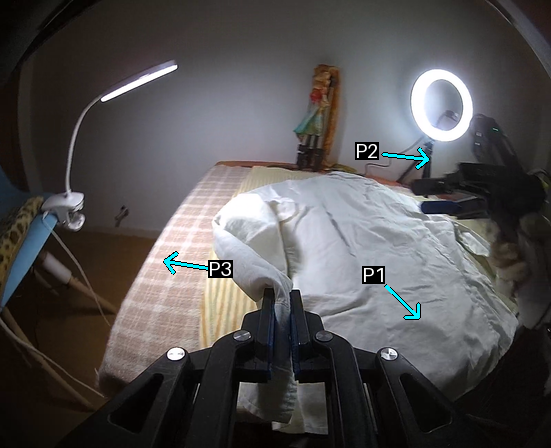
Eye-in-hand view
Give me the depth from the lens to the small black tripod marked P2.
In this image, the depth of the small black tripod marked P2 is roughly 56.1 cm.
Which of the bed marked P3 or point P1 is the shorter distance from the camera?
Of the bed marked P3 and point P1, the lower depth value goes to point P1.
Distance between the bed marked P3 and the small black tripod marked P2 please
The Euclidean distance from the bed marked P3 to the small black tripod marked P2 measures 80.4 cm.
